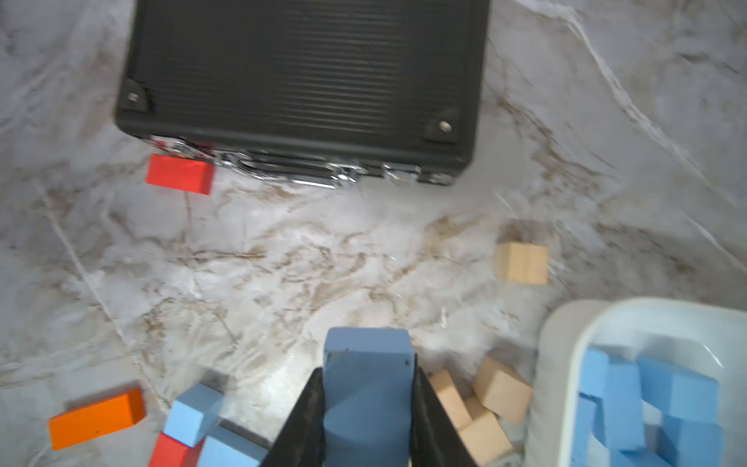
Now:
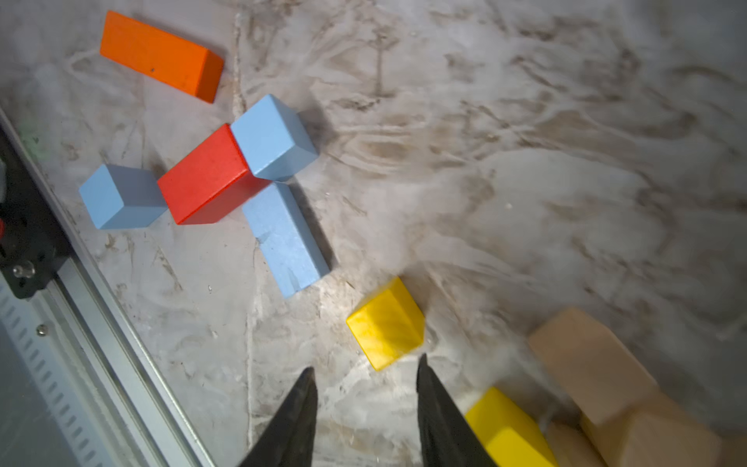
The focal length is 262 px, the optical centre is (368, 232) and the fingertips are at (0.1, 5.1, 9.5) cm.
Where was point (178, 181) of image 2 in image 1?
out of view
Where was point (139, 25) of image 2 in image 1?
[74, 412]
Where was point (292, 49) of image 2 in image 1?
[176, 352]
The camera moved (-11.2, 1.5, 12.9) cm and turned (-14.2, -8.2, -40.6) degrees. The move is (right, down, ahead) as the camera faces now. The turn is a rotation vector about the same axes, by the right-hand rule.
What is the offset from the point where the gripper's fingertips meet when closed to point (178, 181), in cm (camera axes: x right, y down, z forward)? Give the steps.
Match in image 1: out of view, so can't triangulate
Depth by eye ≈ 15.4 cm
Right of the camera ≈ -11.2 cm
Down from the camera ≈ -2.8 cm
Offset = (right, down, depth) - fingertips = (-11.2, -2.8, 15.4) - (0.1, 5.1, 9.5) = (-11.3, -7.9, 5.9) cm
Would closing now pinch that exact spot? no
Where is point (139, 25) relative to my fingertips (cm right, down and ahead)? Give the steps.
Match in image 1: (74, 412)
Lens distortion: small, but non-square pixels can throw off triangulation
Depth by eye ≈ 17.3 cm
Right of the camera ≈ -15.1 cm
Down from the camera ≈ -12.8 cm
Offset = (right, down, depth) - fingertips = (-15.1, -12.8, 17.3) - (0.1, 5.1, 9.5) = (-15.2, -17.9, 7.8) cm
Would closing now pinch that exact spot? no
